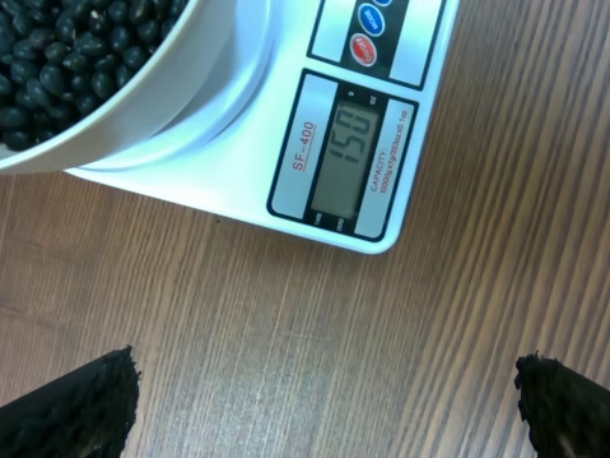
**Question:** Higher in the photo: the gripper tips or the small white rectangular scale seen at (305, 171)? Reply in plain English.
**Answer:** The small white rectangular scale seen at (305, 171) is higher in the photo.

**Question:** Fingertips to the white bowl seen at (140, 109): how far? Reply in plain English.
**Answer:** Estimated at 0.088 m.

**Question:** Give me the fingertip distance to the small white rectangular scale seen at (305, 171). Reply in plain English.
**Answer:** Approximately 0.111 m.

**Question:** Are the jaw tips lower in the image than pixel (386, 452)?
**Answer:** No.

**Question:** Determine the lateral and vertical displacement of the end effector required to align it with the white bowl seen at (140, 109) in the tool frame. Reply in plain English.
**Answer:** Move 0.054 m left and 0.052 m up.

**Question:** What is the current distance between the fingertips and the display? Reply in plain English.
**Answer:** approx 0.115 m

